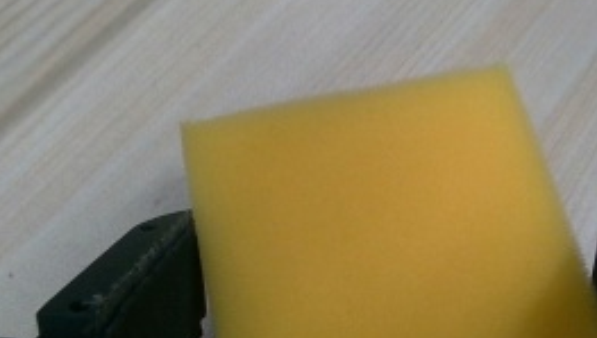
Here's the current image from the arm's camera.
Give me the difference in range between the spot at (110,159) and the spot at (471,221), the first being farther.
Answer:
about 3.8 centimetres
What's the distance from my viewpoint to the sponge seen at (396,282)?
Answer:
about 8.9 centimetres
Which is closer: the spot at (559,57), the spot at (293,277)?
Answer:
the spot at (293,277)
